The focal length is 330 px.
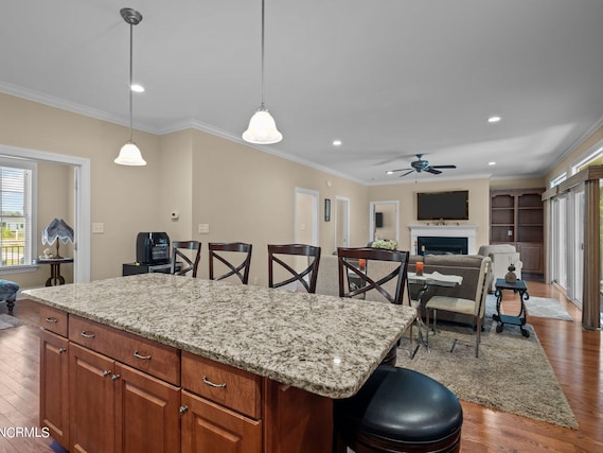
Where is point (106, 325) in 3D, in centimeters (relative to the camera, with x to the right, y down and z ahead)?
(-82, 41, 136)

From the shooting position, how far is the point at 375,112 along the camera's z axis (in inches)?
154

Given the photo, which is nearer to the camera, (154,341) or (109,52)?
(154,341)

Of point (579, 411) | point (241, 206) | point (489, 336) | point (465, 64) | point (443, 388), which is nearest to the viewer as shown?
point (443, 388)

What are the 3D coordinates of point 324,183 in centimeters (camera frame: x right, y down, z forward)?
(51, -97, 731)

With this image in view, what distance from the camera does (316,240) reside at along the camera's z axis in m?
7.03

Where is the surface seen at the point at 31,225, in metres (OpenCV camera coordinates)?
(-4.97, -0.02, 5.89)

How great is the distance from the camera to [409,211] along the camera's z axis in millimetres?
9014

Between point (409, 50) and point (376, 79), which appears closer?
point (409, 50)

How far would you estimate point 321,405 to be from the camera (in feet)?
3.69

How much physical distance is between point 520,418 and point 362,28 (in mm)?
2780

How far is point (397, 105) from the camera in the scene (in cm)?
368

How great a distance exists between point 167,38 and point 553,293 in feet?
23.4

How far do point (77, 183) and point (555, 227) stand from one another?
27.4ft

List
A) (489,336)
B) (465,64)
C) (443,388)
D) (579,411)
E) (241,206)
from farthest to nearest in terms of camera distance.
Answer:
(241,206)
(489,336)
(465,64)
(579,411)
(443,388)

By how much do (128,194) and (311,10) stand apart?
3.25 meters

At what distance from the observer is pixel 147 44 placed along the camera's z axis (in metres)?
2.41

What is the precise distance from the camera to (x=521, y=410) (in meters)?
2.24

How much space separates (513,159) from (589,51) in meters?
4.28

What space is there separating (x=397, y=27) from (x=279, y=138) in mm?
1106

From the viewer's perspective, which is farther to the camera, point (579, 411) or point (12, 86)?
point (12, 86)

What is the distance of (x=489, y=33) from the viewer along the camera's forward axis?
2291 mm

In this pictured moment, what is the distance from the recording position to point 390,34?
2.31 m
